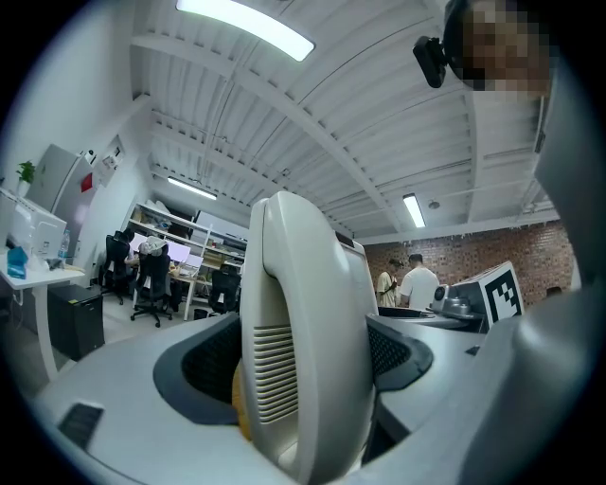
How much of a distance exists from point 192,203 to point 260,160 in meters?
2.49

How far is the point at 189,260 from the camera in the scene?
7.673ft

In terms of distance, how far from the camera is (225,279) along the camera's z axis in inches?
82.78

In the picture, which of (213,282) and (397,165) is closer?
(397,165)

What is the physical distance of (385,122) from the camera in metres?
1.22

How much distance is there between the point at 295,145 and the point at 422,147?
1.73 m

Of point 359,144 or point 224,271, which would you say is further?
point 224,271

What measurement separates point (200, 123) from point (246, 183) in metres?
1.48

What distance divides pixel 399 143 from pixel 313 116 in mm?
1125

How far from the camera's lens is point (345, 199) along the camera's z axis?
282.7cm

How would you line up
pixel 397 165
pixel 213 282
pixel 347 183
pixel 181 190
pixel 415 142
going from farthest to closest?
pixel 181 190, pixel 347 183, pixel 213 282, pixel 397 165, pixel 415 142

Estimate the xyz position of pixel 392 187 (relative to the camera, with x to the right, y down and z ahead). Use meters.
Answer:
(1.581, -0.934, 2.177)

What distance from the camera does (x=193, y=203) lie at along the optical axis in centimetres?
323.8

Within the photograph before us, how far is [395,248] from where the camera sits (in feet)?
10.46

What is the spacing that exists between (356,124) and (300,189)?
1.65m

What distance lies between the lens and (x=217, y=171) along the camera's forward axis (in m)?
2.55

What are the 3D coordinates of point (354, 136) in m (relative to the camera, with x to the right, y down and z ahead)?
(0.661, -1.309, 1.514)

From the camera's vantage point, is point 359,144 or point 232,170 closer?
point 359,144

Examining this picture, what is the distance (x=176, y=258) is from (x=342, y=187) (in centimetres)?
346.5

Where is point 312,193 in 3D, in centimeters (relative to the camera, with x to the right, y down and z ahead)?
(22.0, -96.1, 285.2)

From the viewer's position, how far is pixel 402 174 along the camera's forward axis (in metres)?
1.86

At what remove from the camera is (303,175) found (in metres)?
2.40

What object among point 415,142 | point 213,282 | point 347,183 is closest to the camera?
point 415,142
